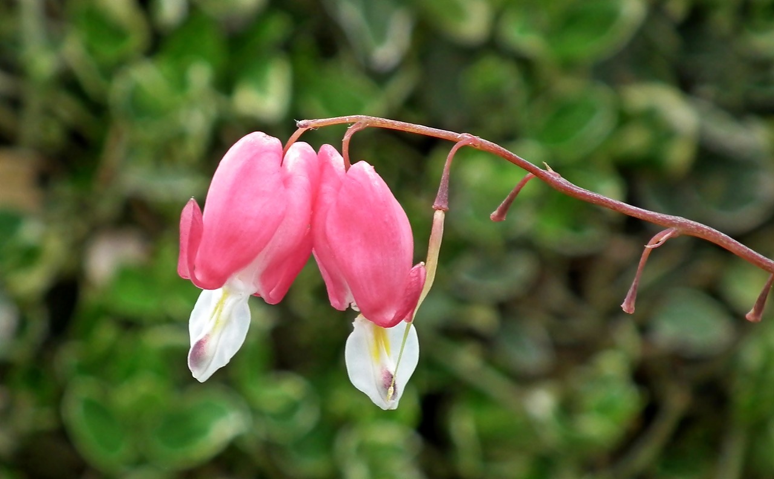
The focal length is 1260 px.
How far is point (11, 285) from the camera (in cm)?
25.4
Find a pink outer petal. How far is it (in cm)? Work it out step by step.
Location: (320, 222)
Opposite edges: (326, 144), (332, 306)
Span in pixels = √((332 - 326)² + (306 - 144)²) = 162 px
Actual span ≈ 1.9 cm
Depth = focal length · actual span / span in pixels = 1260 · 1.9 / 162 = 14.8 cm
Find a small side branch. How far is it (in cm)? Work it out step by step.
Location: (641, 266)
Opposite edges: (623, 309), (670, 227)
Span in pixels = √((670 - 623)² + (309 - 227)²) = 95 px
Actual span ≈ 1.2 cm
Depth = focal length · actual span / span in pixels = 1260 · 1.2 / 95 = 15.9 cm
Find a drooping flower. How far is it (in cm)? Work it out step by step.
Location: (367, 273)
Opposite edges: (333, 148), (393, 407)
Span in pixels = √((393 - 333)² + (407 - 148)²) = 266 px
Actual span ≈ 3.1 cm
Depth = focal length · actual span / span in pixels = 1260 · 3.1 / 266 = 14.7 cm
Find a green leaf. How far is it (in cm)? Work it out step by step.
Location: (196, 428)
Opposite edges: (149, 456), (240, 401)
Span in pixels = √((240 - 149)² + (456 - 401)²) = 106 px
Actual span ≈ 2.1 cm
Depth = focal length · actual span / span in pixels = 1260 · 2.1 / 106 = 25.0 cm
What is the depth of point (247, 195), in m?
0.145
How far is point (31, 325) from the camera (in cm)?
26.0
